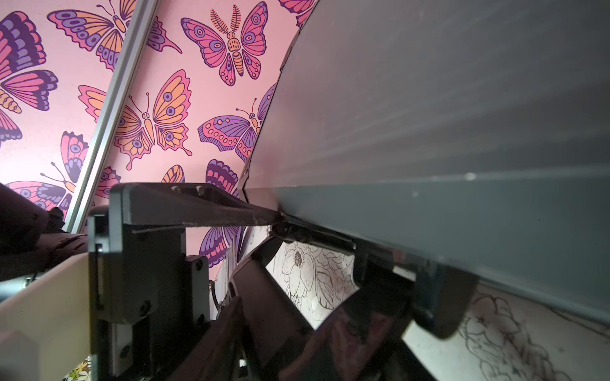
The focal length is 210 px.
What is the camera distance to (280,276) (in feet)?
1.005

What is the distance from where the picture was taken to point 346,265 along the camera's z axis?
0.197m

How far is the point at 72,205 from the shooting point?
0.532m

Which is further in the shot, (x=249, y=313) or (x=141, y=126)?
(x=141, y=126)

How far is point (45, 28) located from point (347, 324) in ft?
2.549

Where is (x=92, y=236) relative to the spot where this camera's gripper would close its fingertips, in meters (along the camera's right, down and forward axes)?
(-0.113, -0.025, 0.021)

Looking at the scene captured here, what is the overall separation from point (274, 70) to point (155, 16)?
0.295 meters

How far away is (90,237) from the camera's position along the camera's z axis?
11.7cm

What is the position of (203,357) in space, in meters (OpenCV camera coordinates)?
(-0.029, 0.047, 0.064)

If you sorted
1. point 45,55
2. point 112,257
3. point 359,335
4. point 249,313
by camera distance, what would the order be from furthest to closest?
1. point 45,55
2. point 112,257
3. point 249,313
4. point 359,335

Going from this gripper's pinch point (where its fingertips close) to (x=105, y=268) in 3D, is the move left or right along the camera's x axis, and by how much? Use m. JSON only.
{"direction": "left", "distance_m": 0.102}

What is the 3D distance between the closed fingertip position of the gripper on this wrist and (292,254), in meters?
0.206

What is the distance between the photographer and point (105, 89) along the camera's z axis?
0.513 meters

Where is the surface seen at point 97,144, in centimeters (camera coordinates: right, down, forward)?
(-48.2, -9.4, 51.2)

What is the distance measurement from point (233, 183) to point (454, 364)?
2.030 ft

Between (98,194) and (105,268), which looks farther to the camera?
(98,194)

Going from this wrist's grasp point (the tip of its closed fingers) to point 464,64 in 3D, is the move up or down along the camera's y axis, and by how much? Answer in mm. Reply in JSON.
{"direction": "up", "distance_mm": 73}

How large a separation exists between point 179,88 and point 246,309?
24.30 inches

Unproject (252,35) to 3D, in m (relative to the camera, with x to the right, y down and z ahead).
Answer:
(-0.125, -0.375, 0.569)

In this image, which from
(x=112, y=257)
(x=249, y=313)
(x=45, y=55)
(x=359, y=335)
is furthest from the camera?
(x=45, y=55)

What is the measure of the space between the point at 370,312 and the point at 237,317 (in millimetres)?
51

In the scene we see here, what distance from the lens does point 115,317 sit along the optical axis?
11.0cm

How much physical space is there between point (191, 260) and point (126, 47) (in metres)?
0.558

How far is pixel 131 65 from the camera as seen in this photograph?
0.494 m

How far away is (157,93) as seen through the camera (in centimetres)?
54.2

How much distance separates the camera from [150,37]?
1.678ft
